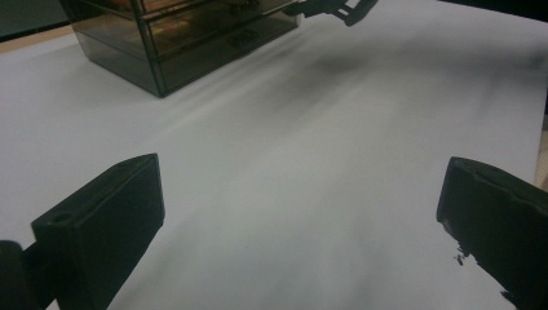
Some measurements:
Estimate the camera's range to the box at column 188, row 39. I need it in m.
Answer:
0.251 metres
camera to point column 56, row 221 longer than camera to point column 138, row 82?
Answer:
no
Tell me the distance from the viewpoint to point column 169, row 150. I need it in m.
Answer:
0.208 metres
What is the direct line distance between the box at column 188, row 39 and point column 361, row 217 in m?
Answer:
0.209 metres
Which is further off, point column 504, row 51 or point column 343, row 132?
Answer:
point column 504, row 51
What is the depth value of point column 481, row 172 in m?
Answer:
0.074 metres
distance point column 169, row 150 and point column 56, row 221
I need it in m.
Answer:
0.155 metres
How far into the scene is point column 361, row 217, counting from the camera in m?
Answer:
0.169 metres
